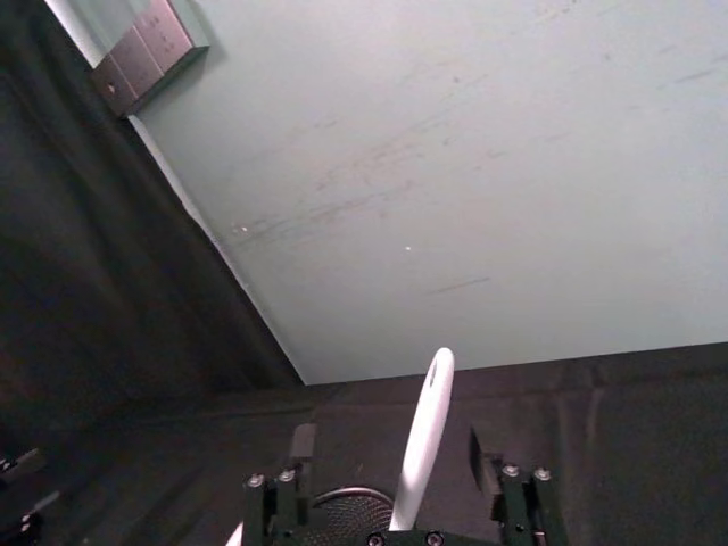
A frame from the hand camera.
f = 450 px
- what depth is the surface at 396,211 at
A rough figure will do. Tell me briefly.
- 0.74 metres or so.
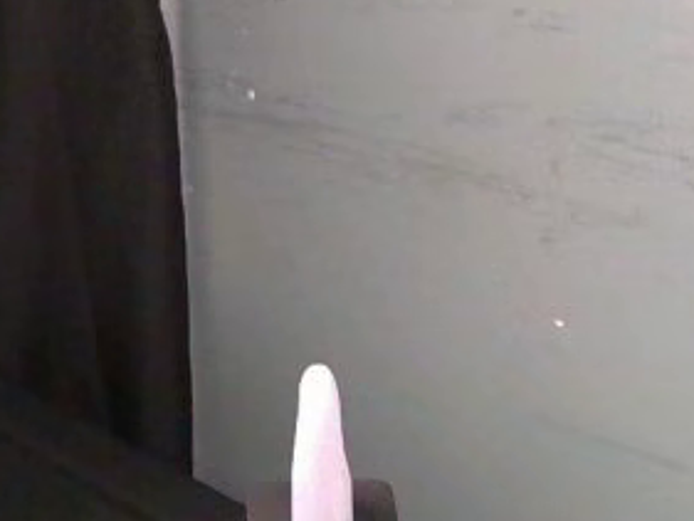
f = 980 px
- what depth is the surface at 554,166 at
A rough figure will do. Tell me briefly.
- 0.77 metres or so.
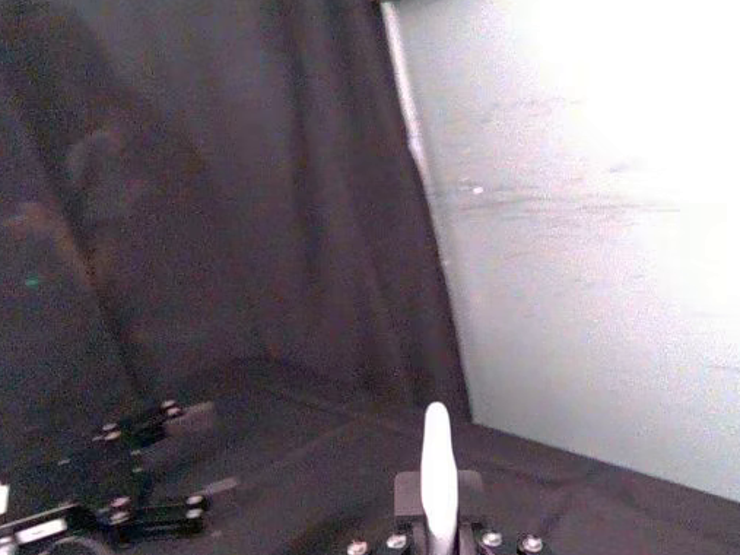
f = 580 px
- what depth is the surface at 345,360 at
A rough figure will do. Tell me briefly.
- 0.94 metres or so.
